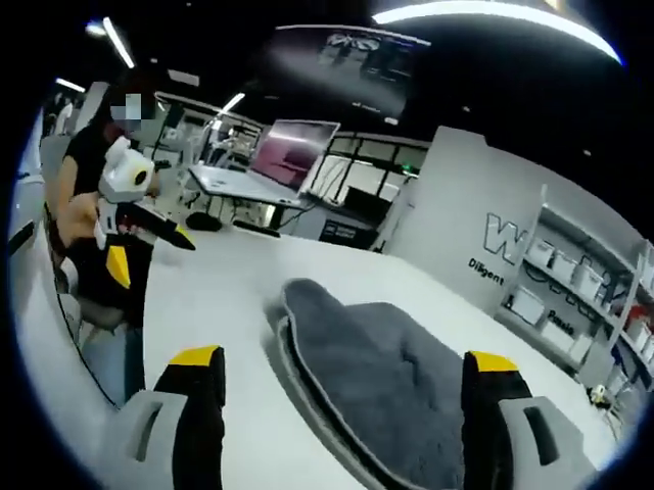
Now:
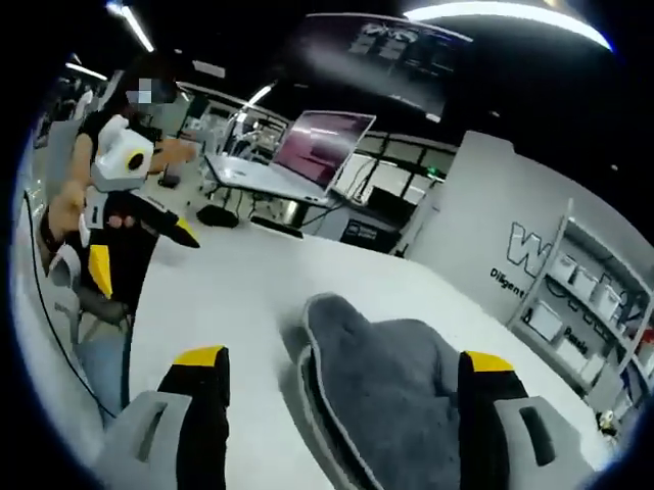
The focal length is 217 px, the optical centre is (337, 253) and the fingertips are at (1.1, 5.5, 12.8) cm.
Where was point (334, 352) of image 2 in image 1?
[310, 325]
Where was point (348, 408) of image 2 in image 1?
[328, 378]
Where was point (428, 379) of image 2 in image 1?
[400, 356]
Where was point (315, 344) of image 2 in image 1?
[291, 315]
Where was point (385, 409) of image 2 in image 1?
[366, 386]
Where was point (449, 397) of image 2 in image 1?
[428, 379]
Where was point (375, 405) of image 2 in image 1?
[356, 381]
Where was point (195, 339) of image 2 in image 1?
[194, 336]
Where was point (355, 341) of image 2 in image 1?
[328, 317]
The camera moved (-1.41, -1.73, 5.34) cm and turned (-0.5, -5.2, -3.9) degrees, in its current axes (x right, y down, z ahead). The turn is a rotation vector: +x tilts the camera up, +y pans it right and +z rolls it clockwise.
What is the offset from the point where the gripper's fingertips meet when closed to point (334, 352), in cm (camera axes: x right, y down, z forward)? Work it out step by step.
Match in image 1: (310, 325)
Lens distortion: too large to triangulate
Depth by eye ≈ 22.9 cm
Right of the camera ≈ -0.3 cm
Down from the camera ≈ 11.3 cm
Offset = (right, down, depth) − fingertips = (-0.3, 11.3, 22.9) − (1.1, 5.5, 12.8) = (-1.4, 5.8, 10.1) cm
Between the fingers? no
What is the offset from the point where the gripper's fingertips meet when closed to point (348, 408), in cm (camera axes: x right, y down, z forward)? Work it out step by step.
Match in image 1: (328, 378)
Lens distortion: too large to triangulate
Depth by eye ≈ 17.1 cm
Right of the camera ≈ 1.1 cm
Down from the camera ≈ 15.1 cm
Offset = (right, down, depth) − fingertips = (1.1, 15.1, 17.1) − (1.1, 5.5, 12.8) = (0.0, 9.6, 4.3) cm
Between the fingers? no
